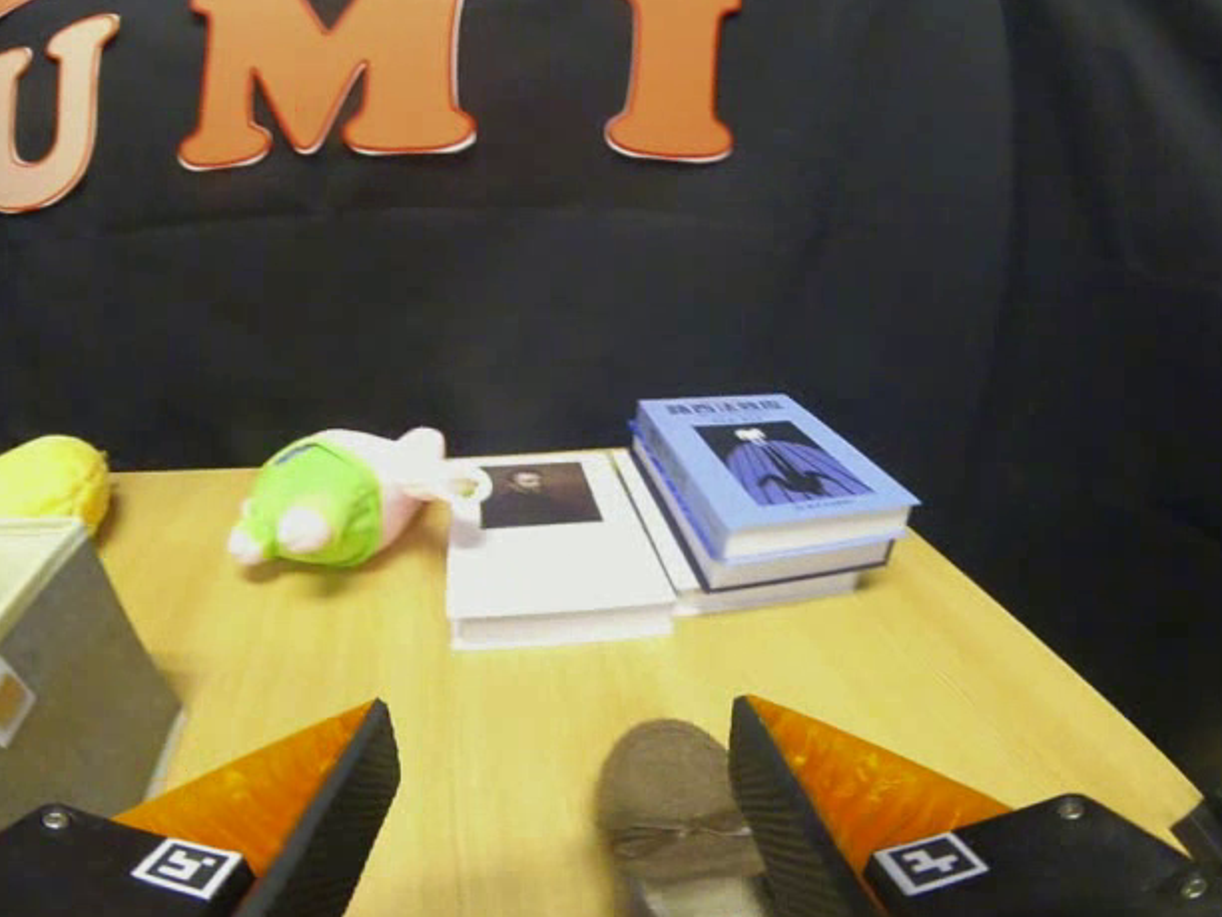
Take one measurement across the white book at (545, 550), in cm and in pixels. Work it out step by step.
Physical span ≈ 16.1 cm
Edge pixels: (446, 556), (651, 544)
Span in pixels = sqrt((651 - 446)^2 + (556 - 544)^2) = 205 px
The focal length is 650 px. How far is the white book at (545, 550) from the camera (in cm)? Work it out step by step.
Depth = focal length * physical span / span in pixels = 650 * 16.1 / 205 = 51.0 cm
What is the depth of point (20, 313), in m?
0.67
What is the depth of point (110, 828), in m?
0.06
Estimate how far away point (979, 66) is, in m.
0.66
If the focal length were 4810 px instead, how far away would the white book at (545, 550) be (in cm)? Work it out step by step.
Depth = focal length * physical span / span in pixels = 4810 * 16.1 / 205 = 377.8 cm
